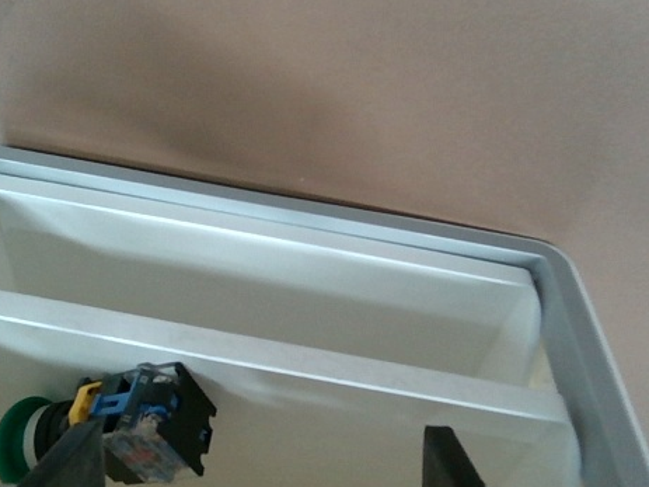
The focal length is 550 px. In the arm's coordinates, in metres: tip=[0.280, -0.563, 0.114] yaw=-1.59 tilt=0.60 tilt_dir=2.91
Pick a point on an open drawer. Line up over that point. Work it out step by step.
Open drawer: at (265, 209)
Spot straight below the gripper: (280, 374)
Gap right in the image ≈ -0.019 m
Gap up in the image ≈ 0.014 m
Image right, in the arm's axes = (cos(yaw), sin(yaw)) = (cos(-1.59), sin(-1.59)) = (-0.019, -1.000)
Image up, in the arm's axes = (-sin(yaw), cos(yaw)) = (1.000, -0.019)
Move = gap right × image right + gap up × image up = -0.019 × (-0.019, -1.000) + 0.014 × (1.000, -0.019) = (0.014, 0.019) m
Goal = tip + move = (0.280, -0.563) + (0.014, 0.019) = (0.294, -0.544) m
Length of the move = √(0.014² + 0.019²) = 0.024 m
Lined up before the move (within 0.02 m)? 0.024 ≥ 0.02, so no
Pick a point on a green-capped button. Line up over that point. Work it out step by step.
Green-capped button: at (125, 420)
Spot straight below the gripper: (280, 374)
Gap right in the image ≈ -0.054 m
Gap up in the image ≈ -0.015 m
Image right, in the arm's axes = (cos(yaw), sin(yaw)) = (cos(-1.59), sin(-1.59)) = (-0.019, -1.000)
Image up, in the arm's axes = (-sin(yaw), cos(yaw)) = (1.000, -0.019)
Move = gap right × image right + gap up × image up = -0.054 × (-0.019, -1.000) + (-0.015) × (1.000, -0.019) = (-0.014, 0.054) m
Goal = tip + move = (0.280, -0.563) + (-0.014, 0.054) = (0.266, -0.509) m
Length of the move = √((-0.014)² + 0.054²) = 0.056 m
Lined up before the move (within 0.02 m)? 0.056 ≥ 0.02, so no
